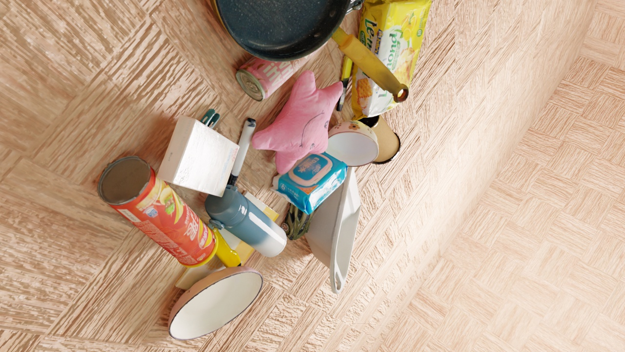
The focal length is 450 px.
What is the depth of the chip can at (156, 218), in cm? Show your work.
Edge pixels: (106, 167), (214, 253)
Actual span across the line of sight ~ 19.4 cm
Apparent span = sqrt((214 - 106)**2 + (253 - 167)**2) = 138 px
Distance from the camera = focal length * actual span / apparent span = 450 * 19.4 / 138 = 63.3 cm
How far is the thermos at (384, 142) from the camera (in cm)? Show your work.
Edge pixels: (374, 116), (389, 161)
Actual span across the line of sight ~ 10.8 cm
Apparent span = sqrt((389 - 374)**2 + (161 - 116)**2) = 47 px
Distance from the camera = focal length * actual span / apparent span = 450 * 10.8 / 47 = 103.4 cm
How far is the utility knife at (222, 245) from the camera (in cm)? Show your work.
Edge pixels: (208, 224), (240, 266)
Actual span across the line of sight ~ 9.4 cm
Apparent span = sqrt((240 - 208)**2 + (266 - 224)**2) = 53 px
Distance from the camera = focal length * actual span / apparent span = 450 * 9.4 / 53 = 79.8 cm
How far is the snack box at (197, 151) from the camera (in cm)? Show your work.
Edge pixels: (168, 145), (232, 168)
Actual span across the line of sight ~ 9.4 cm
Apparent span = sqrt((232 - 168)**2 + (168 - 145)**2) = 68 px
Distance from the camera = focal length * actual span / apparent span = 450 * 9.4 / 68 = 62.2 cm
